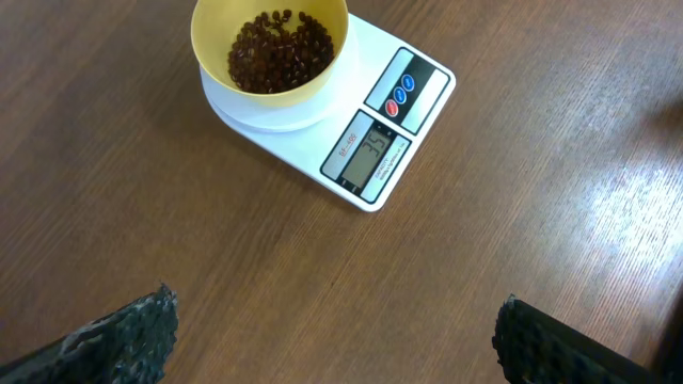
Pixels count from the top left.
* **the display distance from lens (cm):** 30.4
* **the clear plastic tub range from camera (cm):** not in frame
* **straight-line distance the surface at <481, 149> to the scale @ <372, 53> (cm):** 13.4
